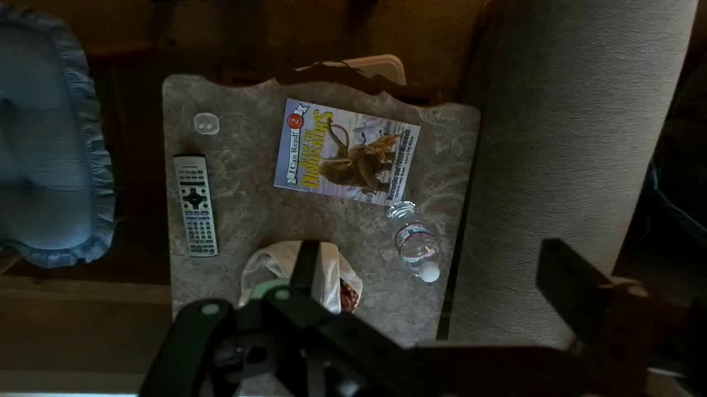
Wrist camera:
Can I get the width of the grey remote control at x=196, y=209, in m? 0.05
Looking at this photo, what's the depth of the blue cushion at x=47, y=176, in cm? 78
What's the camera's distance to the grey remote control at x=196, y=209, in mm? 698
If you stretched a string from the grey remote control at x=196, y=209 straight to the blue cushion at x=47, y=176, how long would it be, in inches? 13
